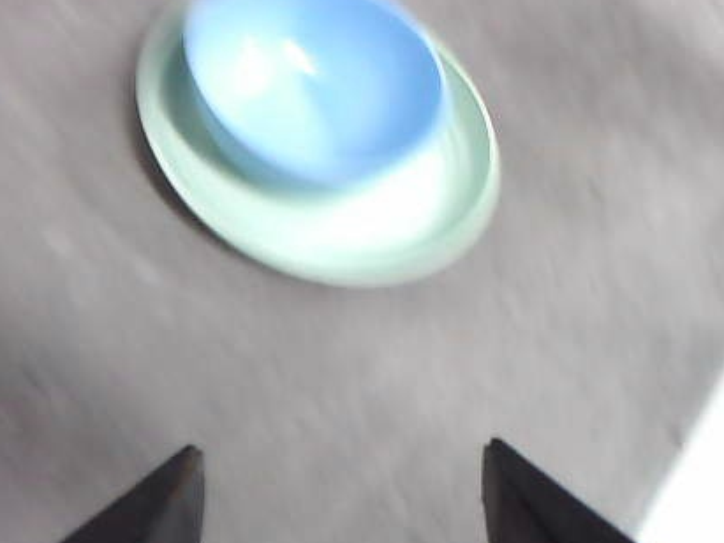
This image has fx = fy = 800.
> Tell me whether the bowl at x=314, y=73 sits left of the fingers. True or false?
True
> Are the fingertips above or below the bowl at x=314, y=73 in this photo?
Below
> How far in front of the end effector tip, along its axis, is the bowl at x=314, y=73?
38.4 cm
